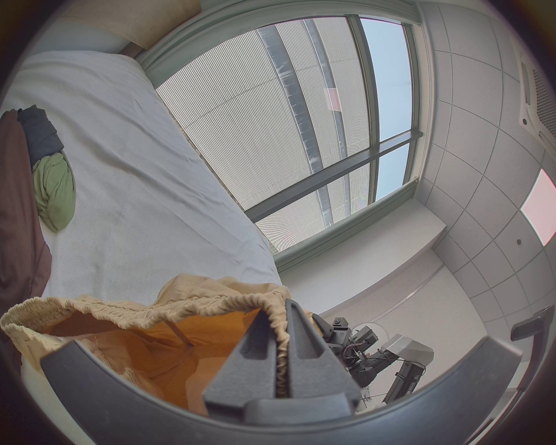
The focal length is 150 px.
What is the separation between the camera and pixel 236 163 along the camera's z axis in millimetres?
1205

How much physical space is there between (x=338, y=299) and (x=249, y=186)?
1782 millimetres

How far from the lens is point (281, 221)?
170.7cm

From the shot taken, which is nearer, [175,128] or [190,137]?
[175,128]

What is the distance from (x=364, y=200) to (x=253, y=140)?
174.0 cm

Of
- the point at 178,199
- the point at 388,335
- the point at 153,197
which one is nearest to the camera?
the point at 153,197

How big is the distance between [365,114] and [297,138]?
0.84 meters

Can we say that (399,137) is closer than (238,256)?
No

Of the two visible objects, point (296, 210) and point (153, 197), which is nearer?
point (153, 197)

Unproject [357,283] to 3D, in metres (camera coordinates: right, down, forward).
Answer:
(1.088, 0.825, 1.808)

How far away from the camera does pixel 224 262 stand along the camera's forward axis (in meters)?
0.61

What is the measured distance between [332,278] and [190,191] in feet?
6.62

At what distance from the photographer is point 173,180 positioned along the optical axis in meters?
0.51

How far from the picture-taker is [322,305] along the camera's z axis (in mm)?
1812

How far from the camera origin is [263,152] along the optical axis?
122.2 centimetres

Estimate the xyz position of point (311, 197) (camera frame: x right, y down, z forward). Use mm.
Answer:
(367, -277, 1614)

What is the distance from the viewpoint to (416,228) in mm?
1875

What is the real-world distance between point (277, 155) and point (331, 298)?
185.3 cm

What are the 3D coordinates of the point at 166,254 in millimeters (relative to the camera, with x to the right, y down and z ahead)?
(-293, 84, 335)

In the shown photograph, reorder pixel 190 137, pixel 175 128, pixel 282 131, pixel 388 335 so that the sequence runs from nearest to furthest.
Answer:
1. pixel 175 128
2. pixel 190 137
3. pixel 282 131
4. pixel 388 335

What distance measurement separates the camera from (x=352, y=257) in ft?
6.69

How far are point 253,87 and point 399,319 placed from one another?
347.0 centimetres

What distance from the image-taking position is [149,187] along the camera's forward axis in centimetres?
36.5
